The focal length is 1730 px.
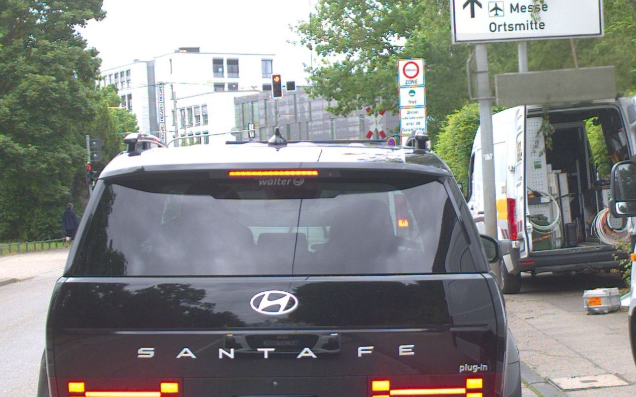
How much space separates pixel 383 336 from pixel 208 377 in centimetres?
63

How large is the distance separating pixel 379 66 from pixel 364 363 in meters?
55.7

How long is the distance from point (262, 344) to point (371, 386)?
410 millimetres

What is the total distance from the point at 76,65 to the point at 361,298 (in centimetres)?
5335

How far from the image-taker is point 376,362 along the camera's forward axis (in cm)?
596

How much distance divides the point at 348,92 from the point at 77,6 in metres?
11.4

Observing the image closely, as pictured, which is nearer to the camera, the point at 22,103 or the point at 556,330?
the point at 556,330

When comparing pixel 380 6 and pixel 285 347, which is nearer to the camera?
pixel 285 347

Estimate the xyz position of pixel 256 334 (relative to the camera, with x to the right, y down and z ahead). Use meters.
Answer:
(-0.21, 0.46, 5.90)

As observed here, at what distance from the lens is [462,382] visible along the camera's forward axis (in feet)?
19.9

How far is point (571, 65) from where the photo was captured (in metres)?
22.7

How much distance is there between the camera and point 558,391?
43.1 ft

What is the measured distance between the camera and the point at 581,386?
42.6 ft

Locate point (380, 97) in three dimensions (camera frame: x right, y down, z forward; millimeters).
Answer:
(2286, -3643, 62558)

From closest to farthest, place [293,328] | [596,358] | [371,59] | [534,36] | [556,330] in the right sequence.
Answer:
[293,328]
[596,358]
[556,330]
[534,36]
[371,59]

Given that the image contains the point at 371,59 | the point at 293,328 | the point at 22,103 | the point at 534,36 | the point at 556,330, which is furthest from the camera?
the point at 371,59

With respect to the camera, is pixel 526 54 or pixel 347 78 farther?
pixel 347 78

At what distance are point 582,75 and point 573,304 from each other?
3201mm

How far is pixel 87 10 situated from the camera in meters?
59.2

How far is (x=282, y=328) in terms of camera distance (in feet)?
19.6

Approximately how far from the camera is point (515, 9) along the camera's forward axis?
22870mm

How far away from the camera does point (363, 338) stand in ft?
19.7

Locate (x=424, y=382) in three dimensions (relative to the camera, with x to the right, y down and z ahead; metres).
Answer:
(0.38, 0.65, 6.12)
